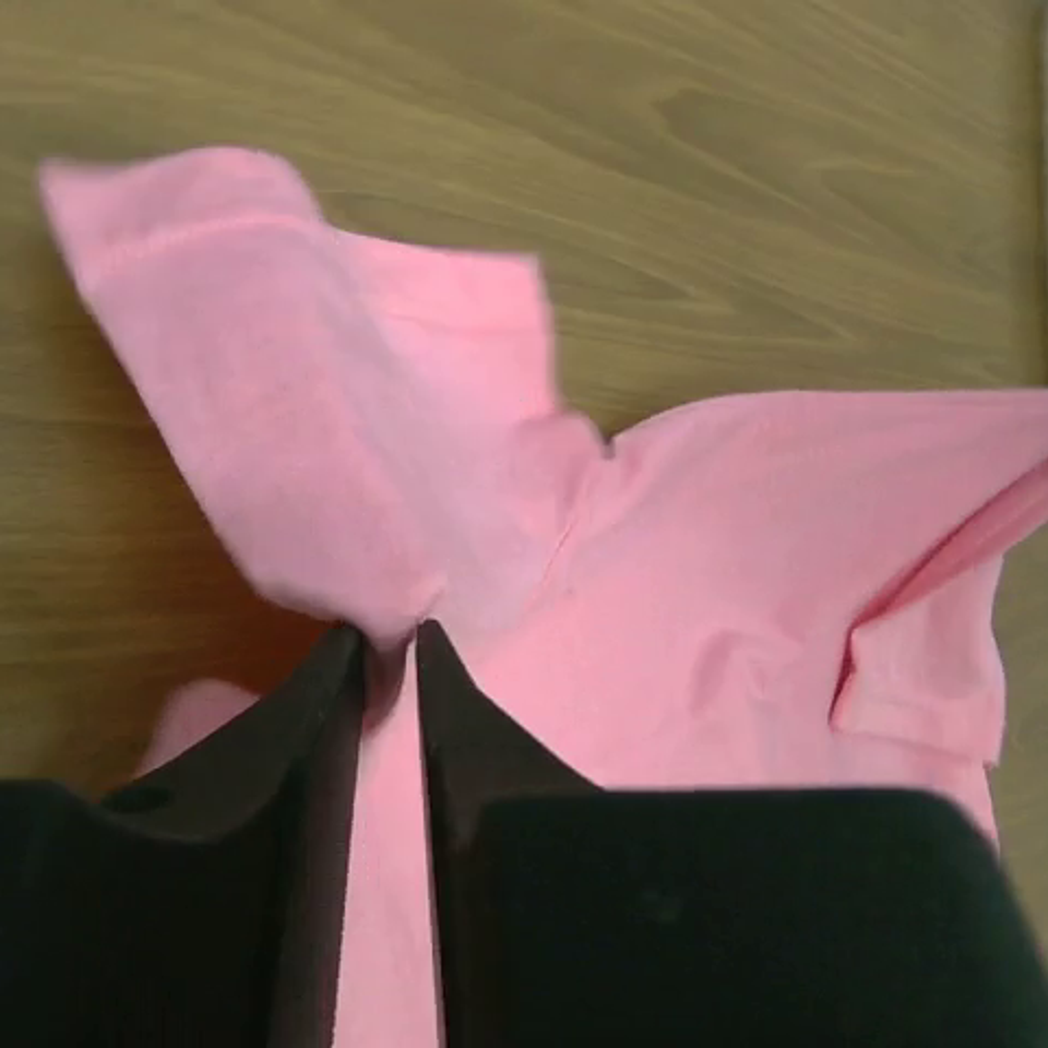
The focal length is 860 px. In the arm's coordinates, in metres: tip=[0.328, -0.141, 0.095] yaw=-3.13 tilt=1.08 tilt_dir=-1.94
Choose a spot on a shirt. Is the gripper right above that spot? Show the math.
Shirt: pixel (287, 394)
Going straight down, the gripper lands at: (209, 620)
Error right in the image ≈ -0.004 m
Error up in the image ≈ 0.047 m
Image right, in the arm's axes = (cos(yaw), sin(yaw)) = (cos(-3.13), sin(-3.13)) = (-1.000, -0.012)
Image up, in the arm's axes = (-sin(yaw), cos(yaw)) = (0.012, -1.000)
Move = error right × image right + error up × image up = -0.004 × (-1.000, -0.012) + 0.047 × (0.012, -1.000) = (0.005, -0.047) m
Goal = tip + move = (0.328, -0.141) + (0.005, -0.047) = (0.333, -0.188) m
Distance to move = √(0.005² + (-0.047)²) = 0.047 m
Lined up (within 0.02 m)? 0.047 ≥ 0.02, so no
